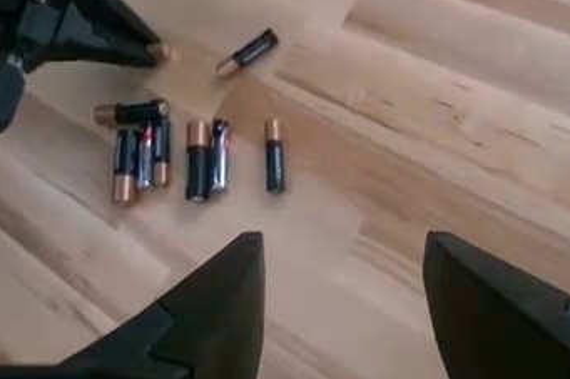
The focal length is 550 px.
Operator: How far is the battery at <221, 127> from the end of the gripper fingers?
Robot: approximately 234mm
